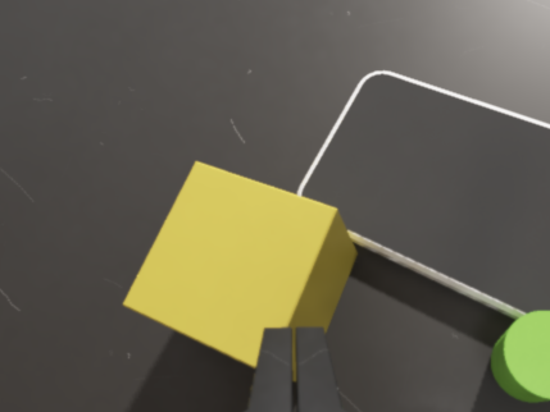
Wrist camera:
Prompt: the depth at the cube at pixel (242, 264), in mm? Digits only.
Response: 168

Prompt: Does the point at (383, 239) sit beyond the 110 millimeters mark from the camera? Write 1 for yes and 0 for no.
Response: 1

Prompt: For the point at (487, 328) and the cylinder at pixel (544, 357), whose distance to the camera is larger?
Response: point at (487, 328)

